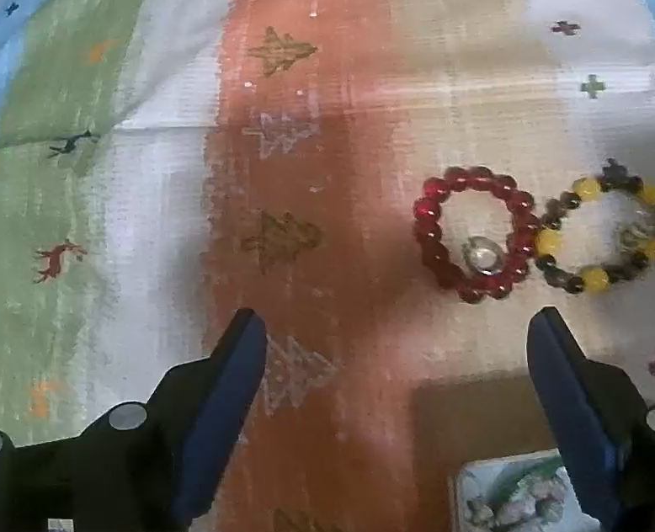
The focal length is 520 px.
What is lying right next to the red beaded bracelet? A bracelet of dark and yellow beads is right next to it.
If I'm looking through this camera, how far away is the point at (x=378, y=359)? 23.6 cm
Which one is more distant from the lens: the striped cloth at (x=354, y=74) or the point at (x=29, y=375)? the striped cloth at (x=354, y=74)
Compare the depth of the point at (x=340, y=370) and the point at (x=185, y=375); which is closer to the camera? the point at (x=185, y=375)
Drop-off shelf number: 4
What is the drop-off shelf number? Shelf number 4
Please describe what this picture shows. Two dark gripper fingers reach over a striped, patterned cloth with two beaded bracelets on it and part of a small pale-edged object at the bottom.
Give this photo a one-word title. Bracelets
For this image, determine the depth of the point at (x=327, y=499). 21.2 cm
